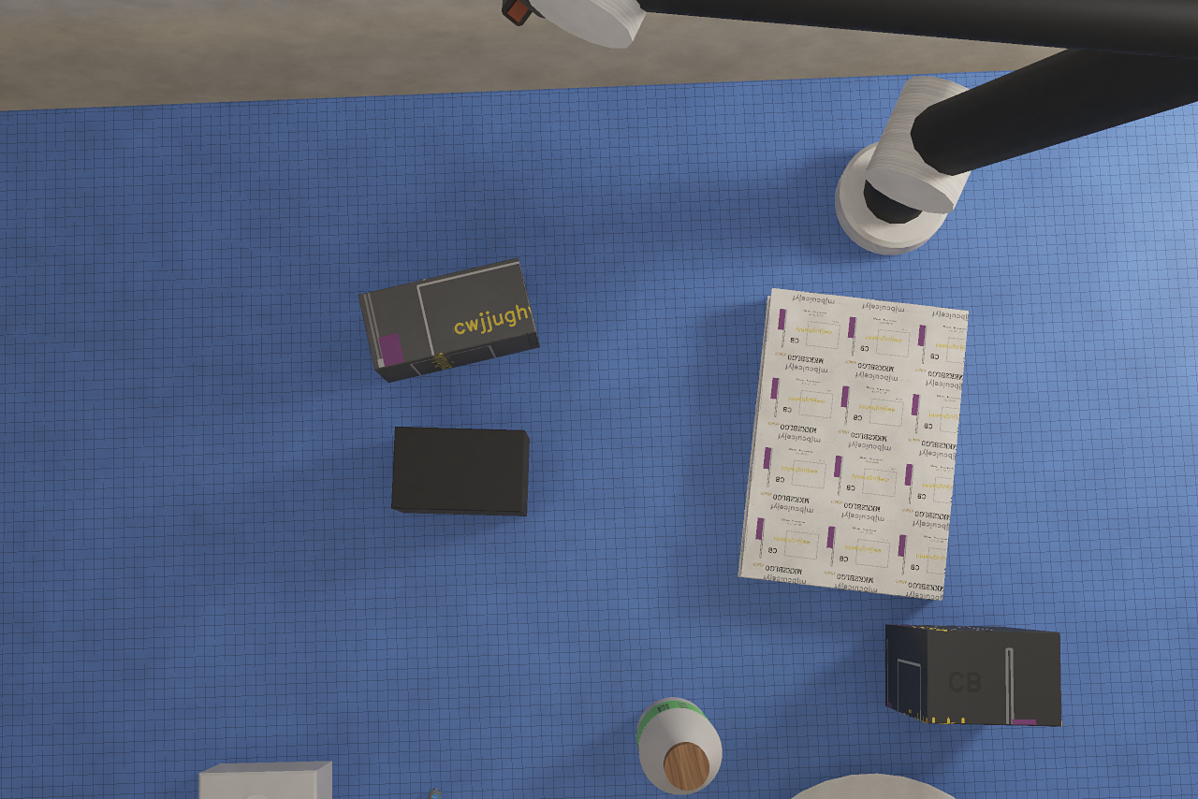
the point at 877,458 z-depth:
124 cm
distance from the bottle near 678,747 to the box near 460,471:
30 cm
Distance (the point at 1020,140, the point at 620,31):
27 cm
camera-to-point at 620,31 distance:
90 cm
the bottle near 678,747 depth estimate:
102 cm
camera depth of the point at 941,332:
125 cm
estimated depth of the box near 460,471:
120 cm
